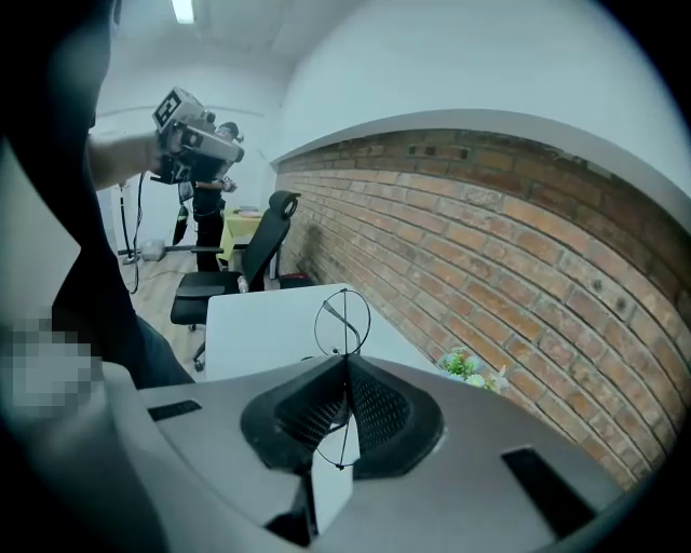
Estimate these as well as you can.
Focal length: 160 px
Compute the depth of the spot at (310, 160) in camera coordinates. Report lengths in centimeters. Approximately 115.7 centimeters.
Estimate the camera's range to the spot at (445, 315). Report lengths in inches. The depth is 17.4 inches.
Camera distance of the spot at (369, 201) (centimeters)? The camera is 67.5 centimeters from the spot at (369, 201).
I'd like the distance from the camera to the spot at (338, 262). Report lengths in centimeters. Its depth is about 88.6 centimeters.
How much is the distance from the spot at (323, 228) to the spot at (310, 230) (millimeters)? Best guess: 197 millimeters.
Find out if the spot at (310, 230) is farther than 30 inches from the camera yes
